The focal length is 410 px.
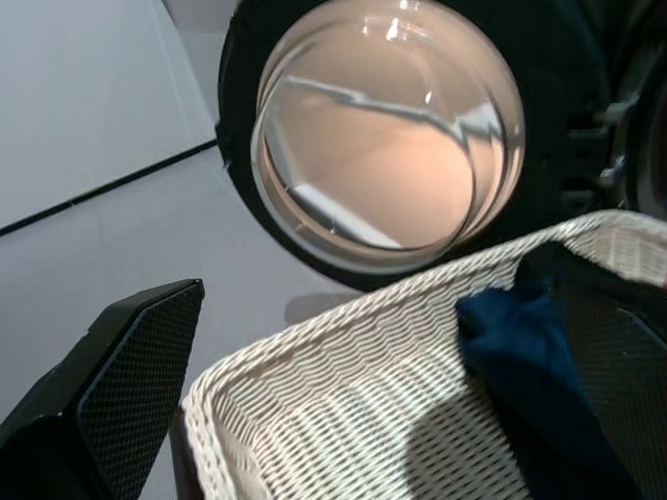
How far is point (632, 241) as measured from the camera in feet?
1.278

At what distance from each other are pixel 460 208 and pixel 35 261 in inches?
54.05

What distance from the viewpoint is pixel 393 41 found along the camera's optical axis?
35.1 centimetres

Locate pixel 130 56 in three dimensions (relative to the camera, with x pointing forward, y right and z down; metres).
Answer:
(1.377, -0.695, -0.687)

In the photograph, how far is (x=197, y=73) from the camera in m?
1.474

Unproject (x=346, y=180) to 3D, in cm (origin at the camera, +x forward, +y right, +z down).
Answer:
(43.3, 1.5, -8.0)

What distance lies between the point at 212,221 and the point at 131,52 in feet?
2.253

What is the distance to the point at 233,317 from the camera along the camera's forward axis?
0.898 m

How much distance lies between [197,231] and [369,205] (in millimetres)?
895

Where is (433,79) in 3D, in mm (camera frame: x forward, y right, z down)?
(355, 88, -155)

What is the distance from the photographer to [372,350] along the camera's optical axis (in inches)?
12.47

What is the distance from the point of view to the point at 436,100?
1.190 feet

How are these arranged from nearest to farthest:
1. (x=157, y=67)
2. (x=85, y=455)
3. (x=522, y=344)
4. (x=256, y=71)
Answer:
(x=85, y=455)
(x=522, y=344)
(x=256, y=71)
(x=157, y=67)

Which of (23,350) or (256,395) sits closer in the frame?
(256,395)

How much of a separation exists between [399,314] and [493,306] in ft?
0.236

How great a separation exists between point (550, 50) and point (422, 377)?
0.289 meters

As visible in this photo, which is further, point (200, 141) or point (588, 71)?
point (200, 141)

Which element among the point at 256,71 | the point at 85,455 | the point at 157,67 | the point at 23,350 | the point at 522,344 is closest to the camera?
the point at 85,455

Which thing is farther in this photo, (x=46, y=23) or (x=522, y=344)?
(x=46, y=23)

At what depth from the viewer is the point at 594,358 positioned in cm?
8.3

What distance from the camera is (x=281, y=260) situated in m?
1.016

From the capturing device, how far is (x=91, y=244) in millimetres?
1289

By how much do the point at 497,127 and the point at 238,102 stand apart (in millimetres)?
280
